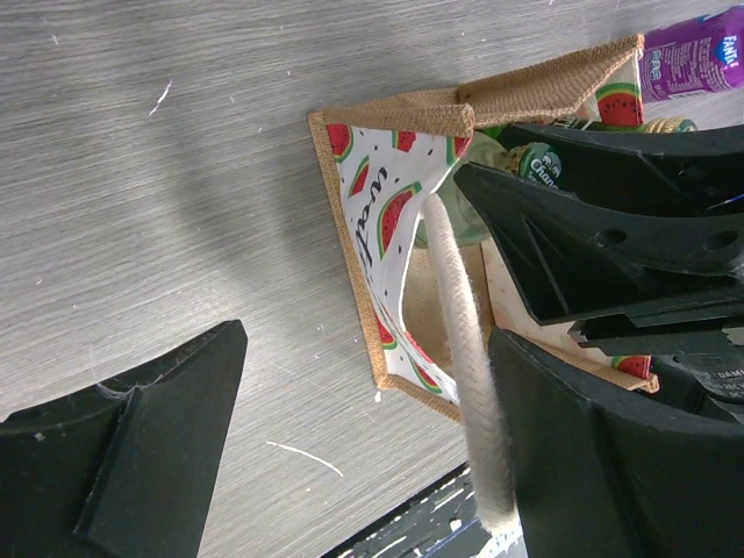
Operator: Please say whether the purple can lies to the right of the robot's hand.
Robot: yes
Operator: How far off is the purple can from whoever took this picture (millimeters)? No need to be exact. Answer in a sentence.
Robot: In this image, the depth of the purple can is roughly 380 mm.
